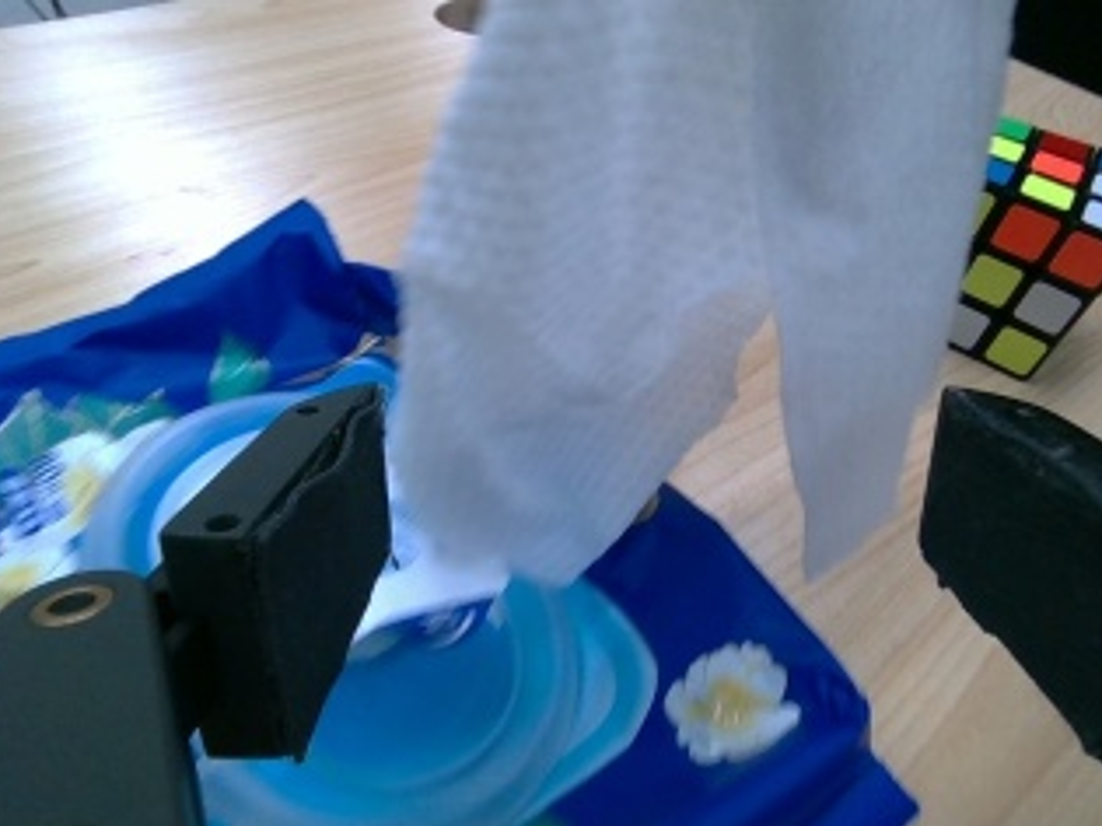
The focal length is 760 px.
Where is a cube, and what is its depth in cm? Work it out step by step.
Position in the image: (1054, 246)
Opposite edges: (1011, 373), (1081, 142)
Size in pixels = √((1081 - 1011)² + (373 - 142)²) = 241 px
Actual size ≈ 7.7 cm
Distance from the camera = focal length · actual size / size in pixels = 760 · 7.7 / 241 = 24.3 cm
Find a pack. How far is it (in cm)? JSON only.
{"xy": [103, 404], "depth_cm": 17.3}
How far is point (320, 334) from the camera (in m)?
0.20
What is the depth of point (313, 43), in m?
0.37
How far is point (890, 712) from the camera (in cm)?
17.3
